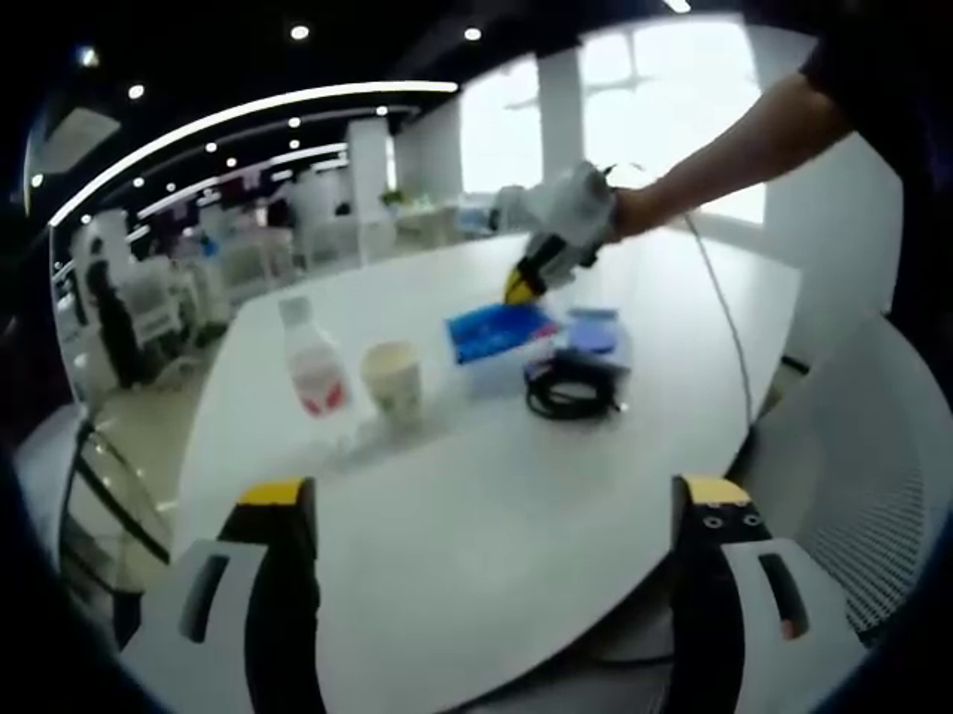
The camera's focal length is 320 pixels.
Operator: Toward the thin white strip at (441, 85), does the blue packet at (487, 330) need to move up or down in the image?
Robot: up
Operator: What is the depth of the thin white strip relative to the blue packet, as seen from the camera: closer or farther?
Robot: farther
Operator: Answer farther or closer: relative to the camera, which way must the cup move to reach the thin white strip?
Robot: farther
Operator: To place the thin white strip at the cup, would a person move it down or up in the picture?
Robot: down
